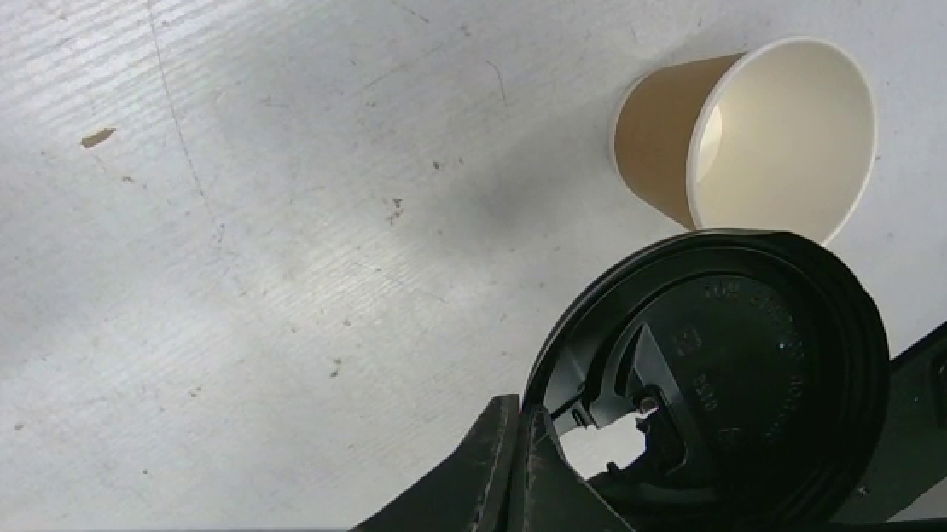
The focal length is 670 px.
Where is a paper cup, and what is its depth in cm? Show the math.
Position in the image: (756, 140)
Endpoints: (617, 117), (874, 147)
Span in pixels = sqrt((874 - 617)**2 + (147 - 117)**2) = 259 px
True span ~ 11.1 cm
Depth = focal length * true span / span in pixels = 670 * 11.1 / 259 = 28.7 cm
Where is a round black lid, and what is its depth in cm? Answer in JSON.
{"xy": [741, 341], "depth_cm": 16.4}
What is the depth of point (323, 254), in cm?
29.2
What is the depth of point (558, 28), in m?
0.29
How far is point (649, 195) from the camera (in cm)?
30.0
